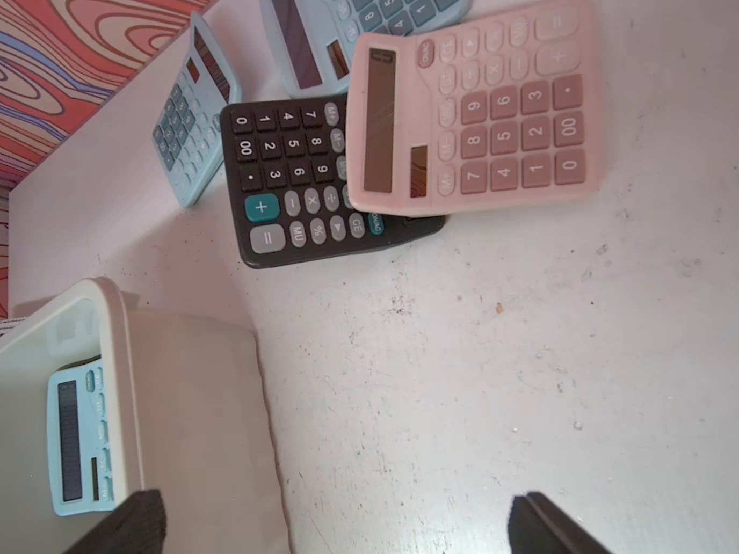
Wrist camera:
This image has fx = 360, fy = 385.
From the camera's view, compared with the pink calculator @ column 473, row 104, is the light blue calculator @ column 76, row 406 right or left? left
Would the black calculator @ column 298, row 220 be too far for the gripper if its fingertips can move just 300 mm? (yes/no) No
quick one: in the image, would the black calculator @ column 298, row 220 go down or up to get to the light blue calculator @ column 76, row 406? down
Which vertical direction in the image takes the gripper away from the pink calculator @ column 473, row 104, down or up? down
